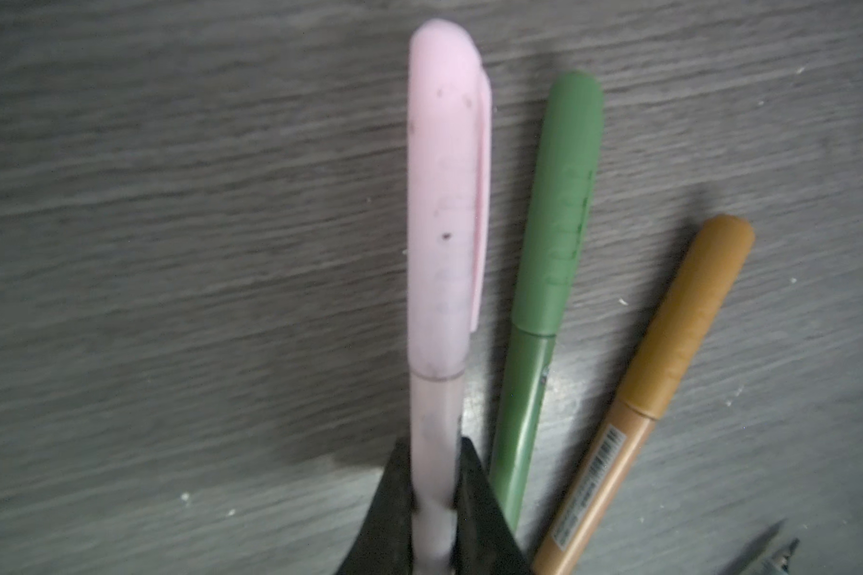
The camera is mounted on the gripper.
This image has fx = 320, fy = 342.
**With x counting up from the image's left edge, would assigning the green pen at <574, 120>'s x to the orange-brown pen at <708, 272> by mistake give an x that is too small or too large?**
too small

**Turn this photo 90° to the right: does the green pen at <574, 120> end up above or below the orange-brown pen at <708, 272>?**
above

